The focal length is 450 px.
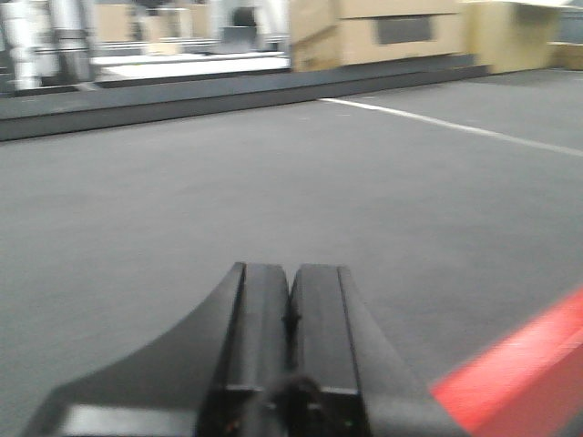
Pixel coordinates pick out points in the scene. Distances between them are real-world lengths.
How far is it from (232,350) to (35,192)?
0.65 metres

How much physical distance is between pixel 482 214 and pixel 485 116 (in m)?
0.54

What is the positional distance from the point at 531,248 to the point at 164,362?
451 mm

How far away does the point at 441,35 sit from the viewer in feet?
4.82

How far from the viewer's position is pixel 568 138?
80.7cm

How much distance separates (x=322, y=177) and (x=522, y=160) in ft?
1.04

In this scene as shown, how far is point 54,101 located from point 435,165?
80.4cm

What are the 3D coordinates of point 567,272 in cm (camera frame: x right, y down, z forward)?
(25.2, 6.5, 39.6)

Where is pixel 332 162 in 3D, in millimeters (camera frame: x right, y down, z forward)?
(85, -58, 729)

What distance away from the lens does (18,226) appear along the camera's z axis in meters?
0.53

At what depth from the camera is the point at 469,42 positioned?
5.110 ft

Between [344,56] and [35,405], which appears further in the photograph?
[344,56]

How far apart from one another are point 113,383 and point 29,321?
0.34 meters

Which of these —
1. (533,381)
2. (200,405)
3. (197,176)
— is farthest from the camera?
(197,176)

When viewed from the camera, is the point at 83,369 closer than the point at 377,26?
Yes

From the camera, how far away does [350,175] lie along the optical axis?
665 mm

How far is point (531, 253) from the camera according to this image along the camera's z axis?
1.415ft

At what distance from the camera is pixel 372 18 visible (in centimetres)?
131.5

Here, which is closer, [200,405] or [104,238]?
[200,405]

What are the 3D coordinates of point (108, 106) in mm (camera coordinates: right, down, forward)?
(-387, -207, 1026)

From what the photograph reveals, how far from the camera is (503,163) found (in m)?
0.69

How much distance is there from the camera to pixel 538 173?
2.113 ft

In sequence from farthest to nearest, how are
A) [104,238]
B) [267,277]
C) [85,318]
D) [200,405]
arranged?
[104,238] → [85,318] → [267,277] → [200,405]
